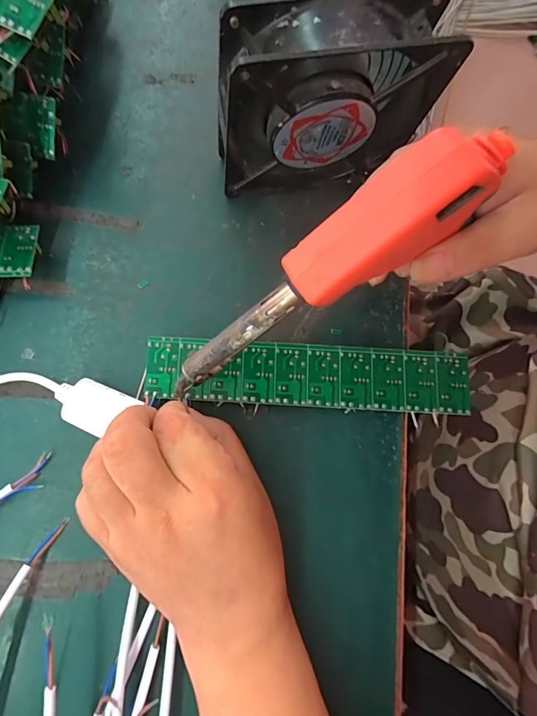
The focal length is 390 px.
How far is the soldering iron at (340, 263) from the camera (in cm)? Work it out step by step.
Edges: (177, 398), (501, 132)
Actual size across the line of sight ≈ 19.7 cm
Size in the image = √((501 − 177)² + (398 − 132)²) = 419 px
Distance from the camera = focal length × actual size ÷ size in the image = 390 × 19.7 ÷ 419 = 18.3 cm
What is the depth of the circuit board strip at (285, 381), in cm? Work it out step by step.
Edges: (145, 368), (470, 385)
Actual size across the line of sight ≈ 21.1 cm
Size in the image = √((470 − 145)² + (385 − 368)²) = 325 px
Distance from the camera = focal length × actual size ÷ size in the image = 390 × 21.1 ÷ 325 = 25.3 cm
